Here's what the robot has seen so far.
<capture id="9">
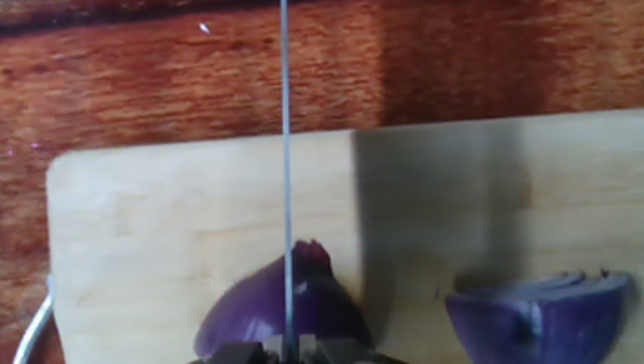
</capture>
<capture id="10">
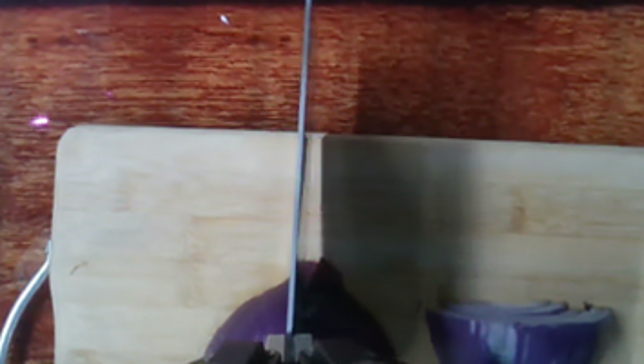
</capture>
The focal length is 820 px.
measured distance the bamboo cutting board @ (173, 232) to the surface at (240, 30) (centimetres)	9.7
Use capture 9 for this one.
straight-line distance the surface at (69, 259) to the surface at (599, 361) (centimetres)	22.2
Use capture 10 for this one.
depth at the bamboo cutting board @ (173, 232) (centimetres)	36.2
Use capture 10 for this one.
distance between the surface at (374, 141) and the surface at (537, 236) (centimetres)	8.0
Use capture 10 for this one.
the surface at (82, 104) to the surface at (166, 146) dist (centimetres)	5.0
